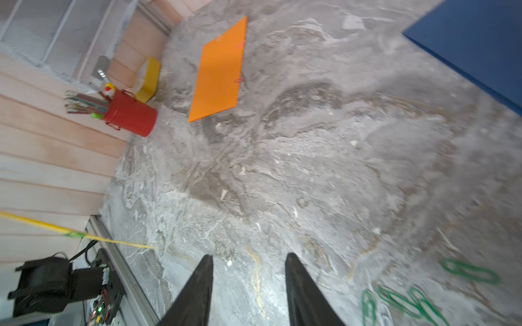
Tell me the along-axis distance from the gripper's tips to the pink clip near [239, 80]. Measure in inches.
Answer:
approx. 12.8 in
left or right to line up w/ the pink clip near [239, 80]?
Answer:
left
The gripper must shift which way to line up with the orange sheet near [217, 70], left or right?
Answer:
left
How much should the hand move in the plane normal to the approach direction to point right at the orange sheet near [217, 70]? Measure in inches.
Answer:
left by 3.2 in and up by 2.9 in
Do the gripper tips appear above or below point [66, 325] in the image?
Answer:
above
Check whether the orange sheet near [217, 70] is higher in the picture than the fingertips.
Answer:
yes
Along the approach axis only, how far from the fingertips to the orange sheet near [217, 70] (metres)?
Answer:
approx. 0.402 m
